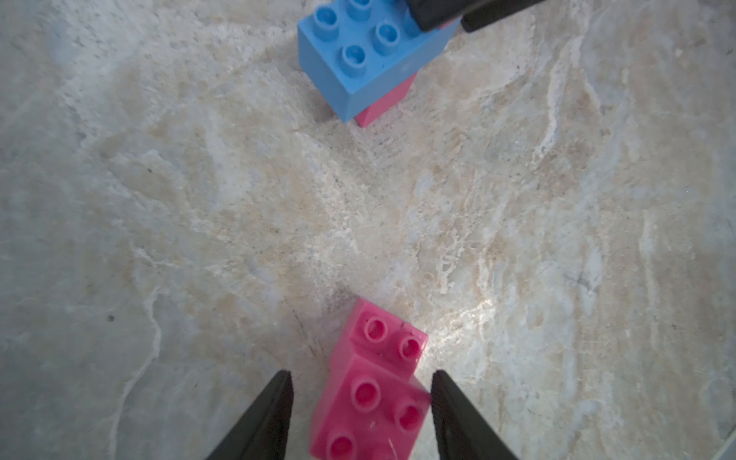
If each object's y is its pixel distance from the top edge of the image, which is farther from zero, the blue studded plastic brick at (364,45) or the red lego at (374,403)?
the red lego

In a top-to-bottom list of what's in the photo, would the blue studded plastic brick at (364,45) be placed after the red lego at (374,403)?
no

